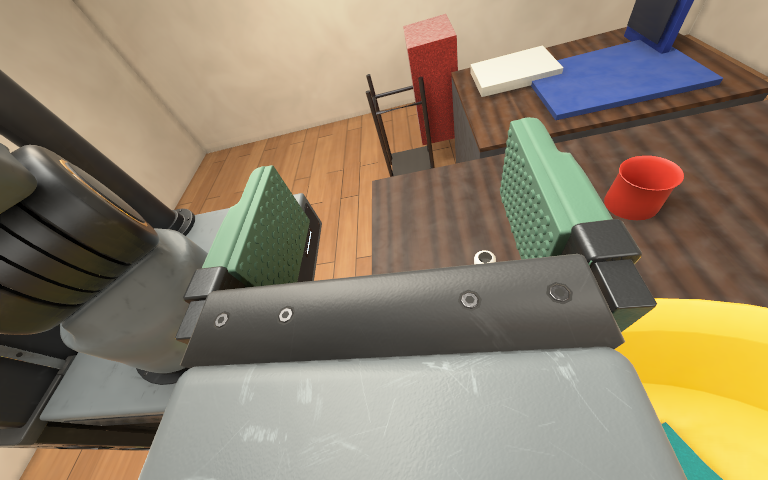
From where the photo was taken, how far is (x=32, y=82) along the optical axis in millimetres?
1590

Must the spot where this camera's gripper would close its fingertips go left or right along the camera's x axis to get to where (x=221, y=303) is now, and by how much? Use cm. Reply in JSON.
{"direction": "left", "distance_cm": 4.6}

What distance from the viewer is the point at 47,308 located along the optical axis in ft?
0.709

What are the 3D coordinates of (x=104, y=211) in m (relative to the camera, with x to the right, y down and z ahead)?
(-0.212, -0.022, 0.218)

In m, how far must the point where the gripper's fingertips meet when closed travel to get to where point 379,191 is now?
0.662

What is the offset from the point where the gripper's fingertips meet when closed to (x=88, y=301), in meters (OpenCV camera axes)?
(-0.270, 0.082, 0.130)

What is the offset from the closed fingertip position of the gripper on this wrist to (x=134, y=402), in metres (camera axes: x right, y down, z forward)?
(-0.276, 0.205, 0.186)

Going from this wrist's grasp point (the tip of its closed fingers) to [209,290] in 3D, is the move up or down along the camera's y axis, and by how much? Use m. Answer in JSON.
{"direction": "down", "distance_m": 0.042}

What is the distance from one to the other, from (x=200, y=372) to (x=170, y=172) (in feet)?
9.586

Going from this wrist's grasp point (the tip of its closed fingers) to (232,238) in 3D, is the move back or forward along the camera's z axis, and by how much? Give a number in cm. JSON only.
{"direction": "back", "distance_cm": 3.0}

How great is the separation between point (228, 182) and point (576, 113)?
2403 mm

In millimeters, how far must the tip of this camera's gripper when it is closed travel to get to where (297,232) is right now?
50

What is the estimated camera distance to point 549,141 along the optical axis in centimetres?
9.4

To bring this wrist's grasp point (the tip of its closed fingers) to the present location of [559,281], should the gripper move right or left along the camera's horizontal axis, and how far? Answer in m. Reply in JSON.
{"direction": "right", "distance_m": 0.033}

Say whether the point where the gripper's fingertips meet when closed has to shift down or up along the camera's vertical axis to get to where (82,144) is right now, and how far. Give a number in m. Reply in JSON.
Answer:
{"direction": "up", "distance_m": 0.092}

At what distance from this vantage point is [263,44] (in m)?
2.075

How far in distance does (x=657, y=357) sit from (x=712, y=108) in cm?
105.2

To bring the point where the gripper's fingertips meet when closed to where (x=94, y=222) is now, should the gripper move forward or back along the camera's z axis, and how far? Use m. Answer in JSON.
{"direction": "forward", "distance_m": 0.086}

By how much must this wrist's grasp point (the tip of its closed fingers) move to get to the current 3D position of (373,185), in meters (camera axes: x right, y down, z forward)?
(-0.033, -0.125, 0.674)

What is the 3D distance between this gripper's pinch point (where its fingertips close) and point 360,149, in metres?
2.198
